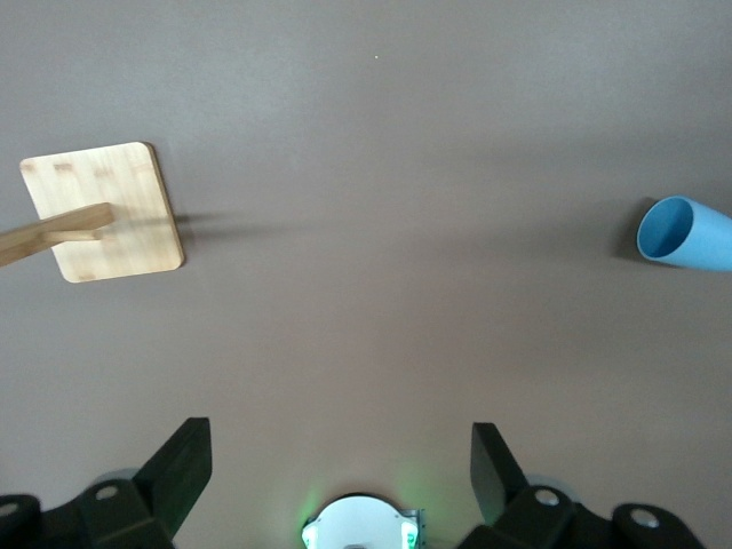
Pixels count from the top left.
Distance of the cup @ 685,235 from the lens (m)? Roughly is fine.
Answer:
It's 0.54 m away.
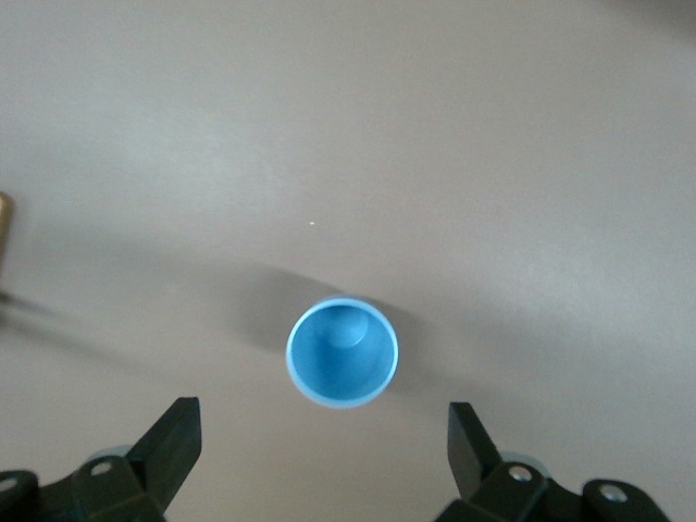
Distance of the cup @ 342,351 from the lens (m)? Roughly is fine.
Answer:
It's 0.40 m away.
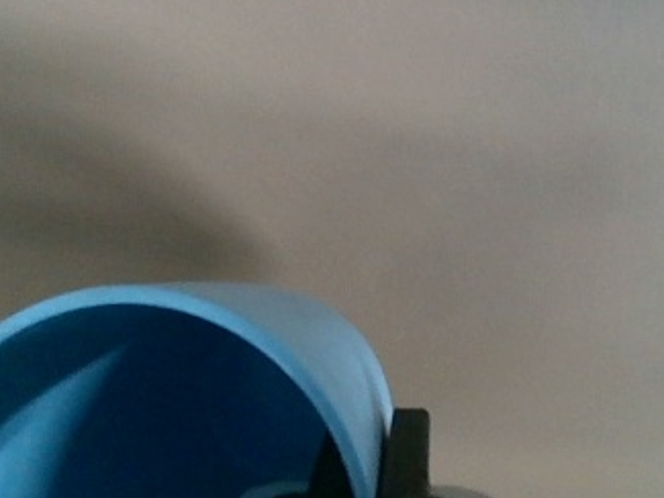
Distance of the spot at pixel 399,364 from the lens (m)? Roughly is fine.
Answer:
It's 0.30 m away.
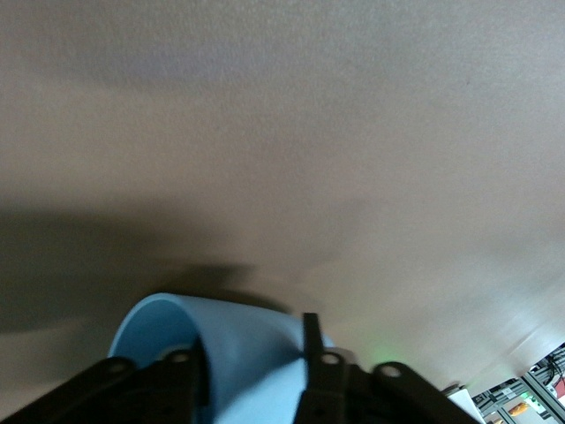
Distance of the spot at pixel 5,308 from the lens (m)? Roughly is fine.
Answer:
It's 0.13 m away.
